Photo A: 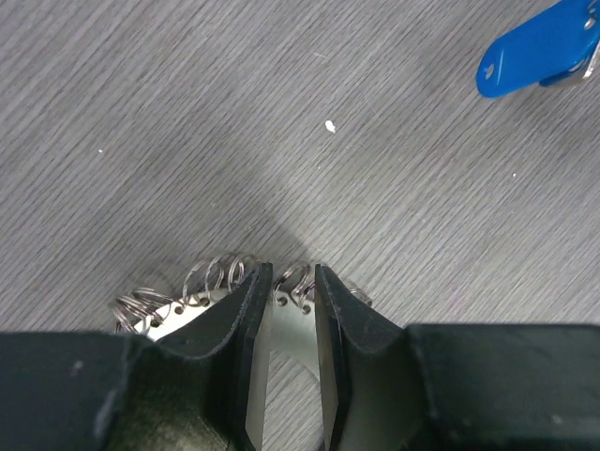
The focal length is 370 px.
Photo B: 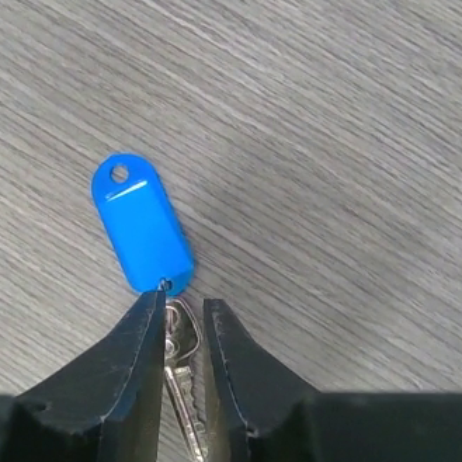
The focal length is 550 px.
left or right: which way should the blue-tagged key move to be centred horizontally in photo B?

right

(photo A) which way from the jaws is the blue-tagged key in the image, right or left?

right

